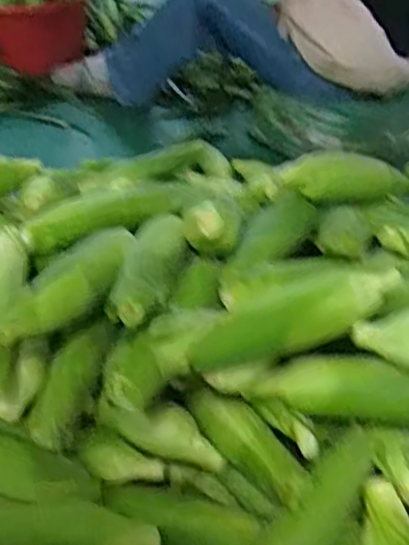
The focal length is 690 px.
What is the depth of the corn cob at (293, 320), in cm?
59.2
